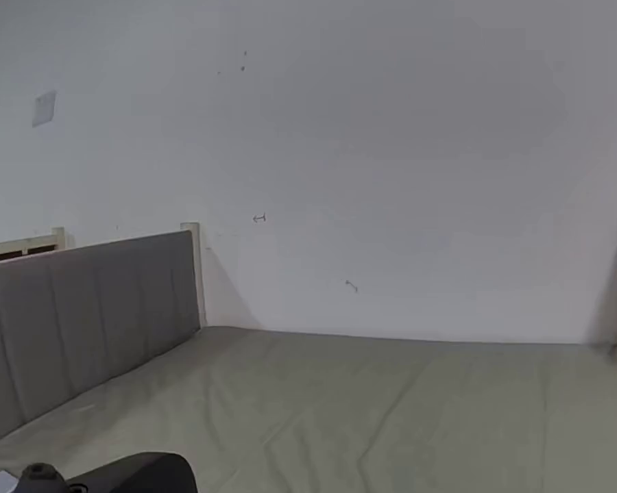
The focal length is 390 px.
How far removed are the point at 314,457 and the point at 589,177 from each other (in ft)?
3.693

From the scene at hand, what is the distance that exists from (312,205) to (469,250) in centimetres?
54.0

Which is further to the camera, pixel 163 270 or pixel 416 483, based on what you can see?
pixel 163 270

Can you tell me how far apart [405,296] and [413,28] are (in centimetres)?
90.9

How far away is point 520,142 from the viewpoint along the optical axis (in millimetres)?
1065

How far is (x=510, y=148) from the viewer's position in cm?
107.9

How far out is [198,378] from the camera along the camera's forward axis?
0.998 meters

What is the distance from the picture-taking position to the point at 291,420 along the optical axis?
0.768 metres

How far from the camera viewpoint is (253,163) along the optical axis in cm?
138.7

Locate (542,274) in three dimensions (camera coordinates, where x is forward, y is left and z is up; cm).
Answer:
(107.7, -73.7, -8.6)

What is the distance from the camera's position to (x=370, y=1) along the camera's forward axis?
3.893 ft

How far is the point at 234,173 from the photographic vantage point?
4.648ft

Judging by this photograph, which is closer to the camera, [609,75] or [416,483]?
[416,483]

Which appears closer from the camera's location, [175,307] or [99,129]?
[175,307]

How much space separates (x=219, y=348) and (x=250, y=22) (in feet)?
3.839

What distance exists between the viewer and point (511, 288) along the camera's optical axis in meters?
1.118

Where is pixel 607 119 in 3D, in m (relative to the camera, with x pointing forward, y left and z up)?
(0.947, -0.924, 0.439)

